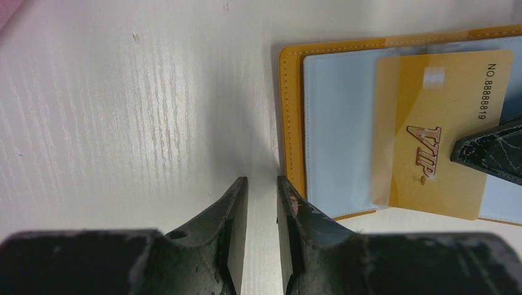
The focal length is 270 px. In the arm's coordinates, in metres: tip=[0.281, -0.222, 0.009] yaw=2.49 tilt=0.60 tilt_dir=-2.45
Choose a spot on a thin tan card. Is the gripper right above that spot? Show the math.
Thin tan card: at (441, 90)
Spot straight below the gripper: (260, 178)
Error right in the image ≈ 0.086 m
Error up in the image ≈ 0.050 m
Image right, in the arm's axes = (cos(yaw), sin(yaw)) = (cos(2.49), sin(2.49)) = (-0.795, 0.606)
Image up, in the arm's axes = (-sin(yaw), cos(yaw)) = (-0.606, -0.795)
Move = error right × image right + error up × image up = 0.086 × (-0.795, 0.606) + 0.050 × (-0.606, -0.795) = (-0.099, 0.012) m
New position = tip + move = (0.281, -0.222) + (-0.099, 0.012) = (0.182, -0.210) m
Length of the move = √((-0.099)² + 0.012²) = 0.100 m
Lined up (within 0.02 m)? 0.100 ≥ 0.02, so no
